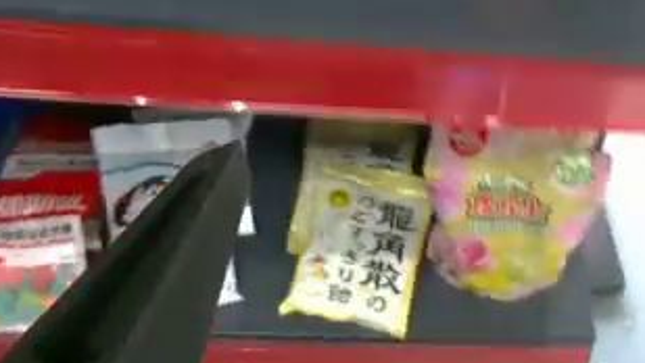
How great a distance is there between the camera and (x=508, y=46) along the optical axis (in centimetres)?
36.4

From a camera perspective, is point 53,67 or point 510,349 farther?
point 510,349

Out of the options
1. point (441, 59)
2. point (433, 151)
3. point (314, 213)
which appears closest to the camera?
point (441, 59)

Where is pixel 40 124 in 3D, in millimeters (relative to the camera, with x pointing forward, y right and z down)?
(898, -324, -68)

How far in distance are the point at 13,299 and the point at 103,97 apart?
0.433 meters

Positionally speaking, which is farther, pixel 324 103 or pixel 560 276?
pixel 560 276

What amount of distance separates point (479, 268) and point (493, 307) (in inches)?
2.41

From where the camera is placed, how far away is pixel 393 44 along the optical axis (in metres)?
0.365

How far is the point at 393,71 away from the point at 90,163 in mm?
537

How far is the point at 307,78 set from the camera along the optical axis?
0.372 meters

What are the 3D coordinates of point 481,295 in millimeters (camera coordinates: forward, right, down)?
(752, 179, 127)

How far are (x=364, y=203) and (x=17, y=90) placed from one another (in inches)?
18.05

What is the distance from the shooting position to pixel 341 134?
856mm

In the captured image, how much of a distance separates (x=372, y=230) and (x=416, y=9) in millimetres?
420

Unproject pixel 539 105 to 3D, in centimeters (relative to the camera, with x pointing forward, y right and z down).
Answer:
(37.4, 12.2, -4.3)

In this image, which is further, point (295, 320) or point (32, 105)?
point (32, 105)

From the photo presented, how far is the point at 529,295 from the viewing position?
75.2cm

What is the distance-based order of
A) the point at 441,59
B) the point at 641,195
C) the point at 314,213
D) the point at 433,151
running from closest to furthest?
the point at 441,59, the point at 433,151, the point at 314,213, the point at 641,195

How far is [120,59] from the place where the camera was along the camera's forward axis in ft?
1.238

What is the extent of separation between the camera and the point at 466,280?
0.745 metres

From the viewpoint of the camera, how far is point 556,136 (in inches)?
24.57

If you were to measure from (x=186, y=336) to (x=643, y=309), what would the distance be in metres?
1.377

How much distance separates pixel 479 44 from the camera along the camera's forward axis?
365mm
